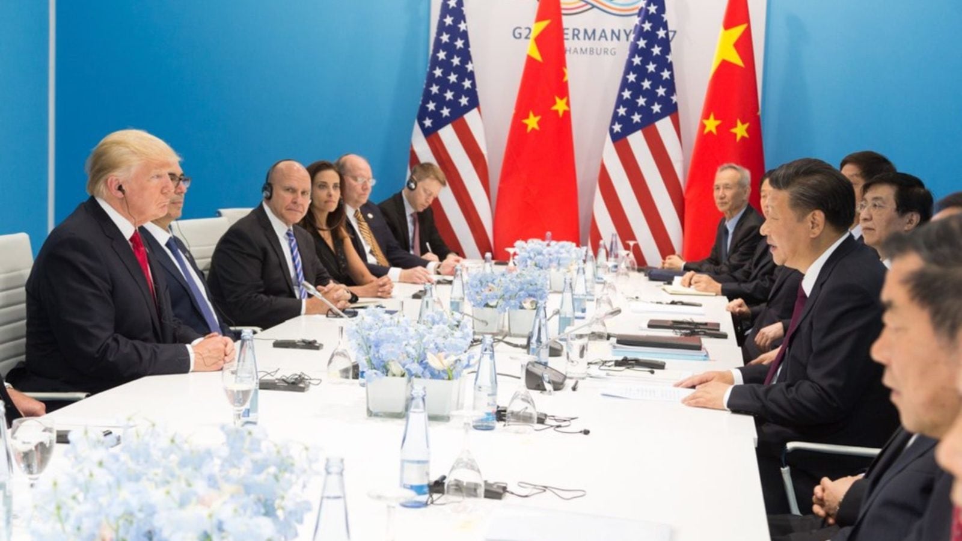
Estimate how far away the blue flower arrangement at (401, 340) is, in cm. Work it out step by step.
Edges: (347, 336), (473, 339)
True span across the view ≈ 31.5 cm
Span in the image = √((473 - 347)² + (339 - 336)²) = 126 px
Focal length ≈ 1080 px
Depth = focal length × true span / span in the image = 1080 × 31.5 / 126 = 270.0 cm
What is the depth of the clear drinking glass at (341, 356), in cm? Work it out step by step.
Edges: (343, 325), (338, 380)
True span across the view ≈ 16.4 cm
Span in the image = √((343 - 338)² + (380 - 325)²) = 55 px
Depth = focal length × true span / span in the image = 1080 × 16.4 / 55 = 322.0 cm
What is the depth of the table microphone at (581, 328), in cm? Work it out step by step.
Edges: (542, 344), (621, 308)
True span across the view ≈ 29.6 cm
Span in the image = √((621 - 542)² + (344 - 308)²) = 87 px
Depth = focal length × true span / span in the image = 1080 × 29.6 / 87 = 367.4 cm
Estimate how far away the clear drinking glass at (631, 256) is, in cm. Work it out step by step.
Edges: (631, 240), (632, 271)
True span across the view ≈ 21.1 cm
Span in the image = √((632 - 631)² + (271 - 240)²) = 31 px
Depth = focal length × true span / span in the image = 1080 × 21.1 / 31 = 735.1 cm
